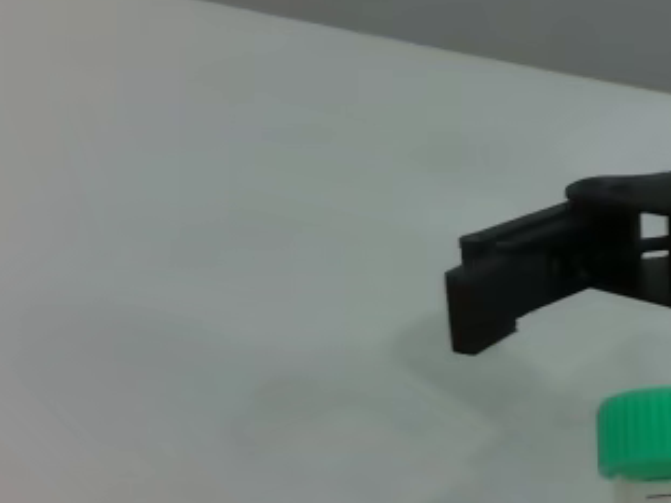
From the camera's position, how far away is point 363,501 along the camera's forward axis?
0.523 metres

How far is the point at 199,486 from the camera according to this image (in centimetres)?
51.9

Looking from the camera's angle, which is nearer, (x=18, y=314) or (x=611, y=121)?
(x=18, y=314)

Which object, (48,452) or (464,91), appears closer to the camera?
(48,452)

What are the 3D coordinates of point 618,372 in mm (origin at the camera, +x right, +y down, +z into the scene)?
(134, 57, 617)

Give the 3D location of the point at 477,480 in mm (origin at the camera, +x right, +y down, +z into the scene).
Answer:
(59, 96, 542)

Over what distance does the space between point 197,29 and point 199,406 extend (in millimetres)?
376

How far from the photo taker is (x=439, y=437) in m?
0.562

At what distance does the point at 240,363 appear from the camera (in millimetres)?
587

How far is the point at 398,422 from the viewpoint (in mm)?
567

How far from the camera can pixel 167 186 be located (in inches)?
27.70

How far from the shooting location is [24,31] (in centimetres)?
82.8

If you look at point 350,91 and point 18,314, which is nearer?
point 18,314

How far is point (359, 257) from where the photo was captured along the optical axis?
67.0 cm

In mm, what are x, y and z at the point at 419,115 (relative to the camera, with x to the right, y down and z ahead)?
(52, -83, 811)

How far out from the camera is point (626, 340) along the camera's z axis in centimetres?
64.0

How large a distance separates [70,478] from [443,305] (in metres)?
0.214

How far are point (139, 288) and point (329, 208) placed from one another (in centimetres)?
12.8

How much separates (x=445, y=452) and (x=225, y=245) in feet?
0.570

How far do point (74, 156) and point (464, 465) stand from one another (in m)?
0.292

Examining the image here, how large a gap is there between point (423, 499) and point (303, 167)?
263mm
